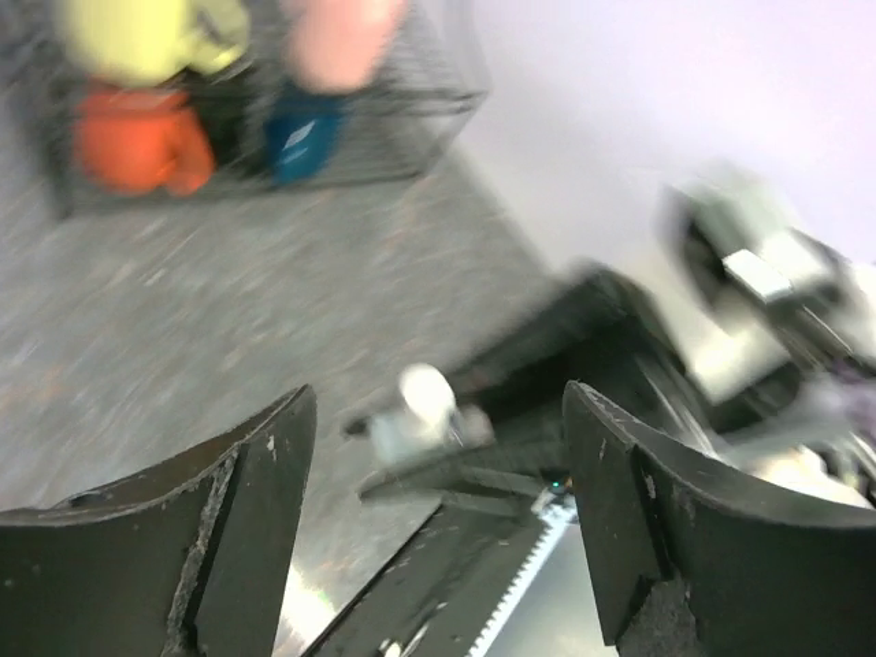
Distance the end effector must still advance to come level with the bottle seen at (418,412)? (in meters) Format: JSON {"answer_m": 0.016}
